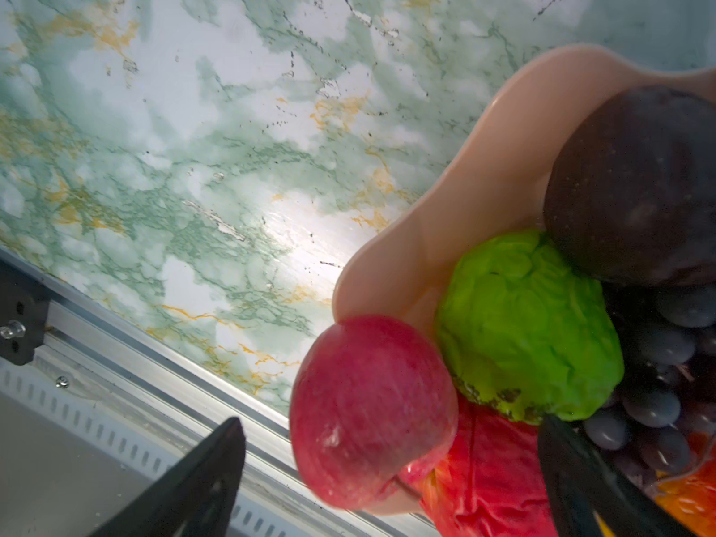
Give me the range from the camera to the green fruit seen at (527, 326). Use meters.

It's about 0.09 meters away.

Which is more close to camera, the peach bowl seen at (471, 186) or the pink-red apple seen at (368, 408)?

The pink-red apple, by the look of it.

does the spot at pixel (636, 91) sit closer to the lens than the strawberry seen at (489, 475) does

Yes.

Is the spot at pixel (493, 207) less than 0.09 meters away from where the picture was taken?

No.

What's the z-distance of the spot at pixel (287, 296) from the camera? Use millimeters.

205 millimeters.

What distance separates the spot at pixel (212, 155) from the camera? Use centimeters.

19 centimeters, roughly.

